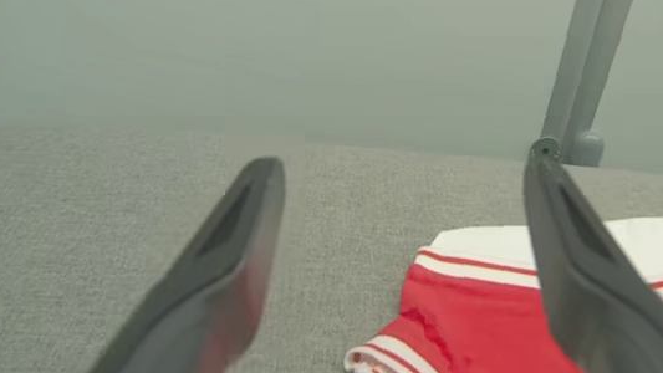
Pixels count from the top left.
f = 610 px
Which is further into the scene, the spot at pixel (409,352) or the spot at pixel (190,330)?
The spot at pixel (409,352), by depth.

Which is further into the scene, the spot at pixel (443,292) or the spot at pixel (409,197)?
The spot at pixel (409,197), by depth.

Which is further into the scene, the spot at pixel (291,67) or the spot at pixel (458,175)?
The spot at pixel (291,67), by depth.

what depth is the spot at pixel (365,274) at
No need to be exact.
The camera is 0.30 m from the spot at pixel (365,274).

